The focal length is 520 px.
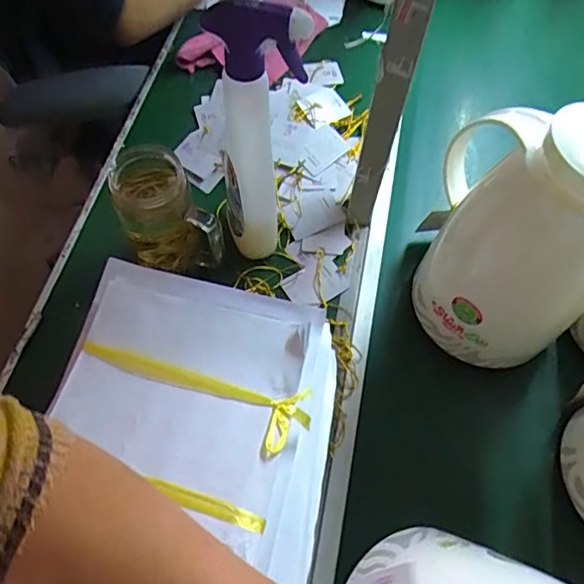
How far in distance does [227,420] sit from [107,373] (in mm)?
115

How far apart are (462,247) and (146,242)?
1.047 ft

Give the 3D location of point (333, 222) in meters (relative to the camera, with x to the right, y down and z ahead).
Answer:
(0.052, -0.086, 0.642)

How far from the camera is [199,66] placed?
0.80 meters

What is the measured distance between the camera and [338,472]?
1.669 feet

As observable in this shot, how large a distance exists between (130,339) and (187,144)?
0.34m

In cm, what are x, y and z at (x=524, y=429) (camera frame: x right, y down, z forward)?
(24.0, 14.2, 54.0)

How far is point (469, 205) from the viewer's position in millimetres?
483

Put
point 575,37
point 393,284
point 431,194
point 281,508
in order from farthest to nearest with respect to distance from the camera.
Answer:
point 575,37 > point 431,194 > point 393,284 > point 281,508

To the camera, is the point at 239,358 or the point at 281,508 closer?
the point at 281,508

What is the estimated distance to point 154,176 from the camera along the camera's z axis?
540 mm

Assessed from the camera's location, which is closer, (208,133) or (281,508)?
(281,508)

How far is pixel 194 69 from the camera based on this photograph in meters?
0.80

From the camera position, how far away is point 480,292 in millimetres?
494

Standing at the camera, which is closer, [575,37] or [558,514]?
[558,514]

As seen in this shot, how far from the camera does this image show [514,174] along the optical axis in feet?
1.40

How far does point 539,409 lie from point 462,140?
0.950ft

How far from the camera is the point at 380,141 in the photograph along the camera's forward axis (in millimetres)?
525

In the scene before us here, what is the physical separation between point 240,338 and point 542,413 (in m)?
0.33

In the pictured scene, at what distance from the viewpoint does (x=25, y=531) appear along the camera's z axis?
250 millimetres

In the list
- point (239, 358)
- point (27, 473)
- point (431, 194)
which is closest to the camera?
point (27, 473)

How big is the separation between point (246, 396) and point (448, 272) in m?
0.24

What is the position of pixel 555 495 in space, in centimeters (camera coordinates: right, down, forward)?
(25.8, 19.9, 51.3)
